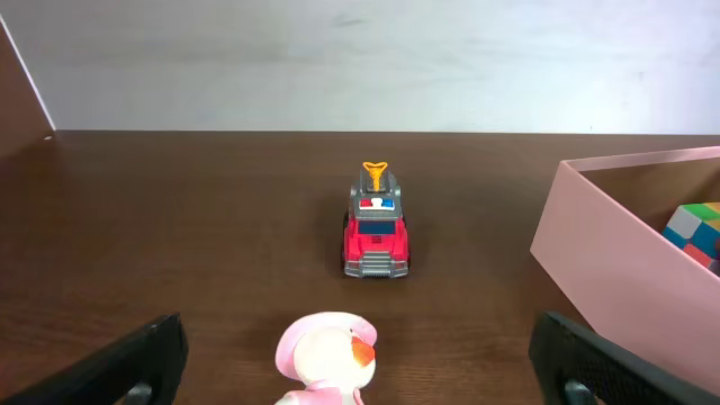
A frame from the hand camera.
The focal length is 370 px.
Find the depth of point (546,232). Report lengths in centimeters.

34.0 cm

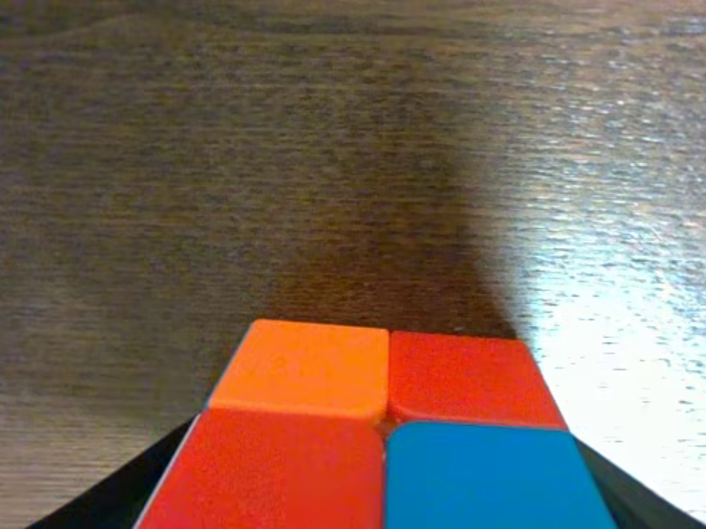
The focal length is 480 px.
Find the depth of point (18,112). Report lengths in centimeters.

7.6 cm

